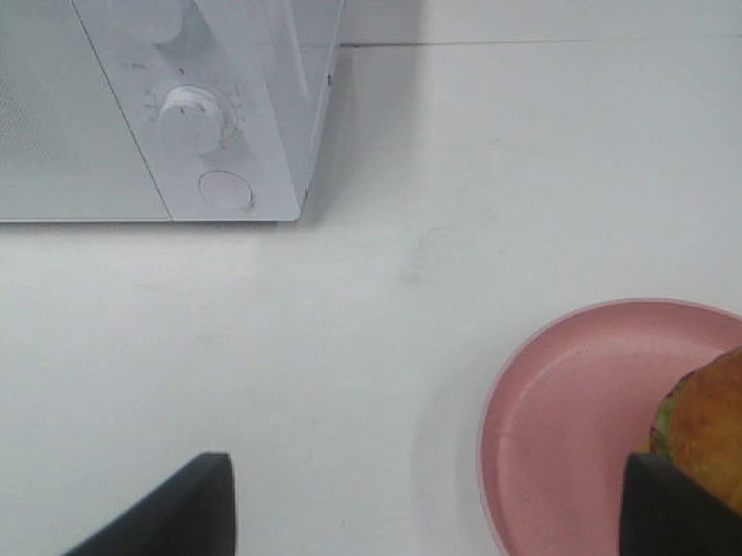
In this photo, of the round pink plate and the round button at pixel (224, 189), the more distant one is the round button.
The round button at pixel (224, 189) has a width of 1.4 in.
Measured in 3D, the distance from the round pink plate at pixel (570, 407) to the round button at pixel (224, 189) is 10.6 in.
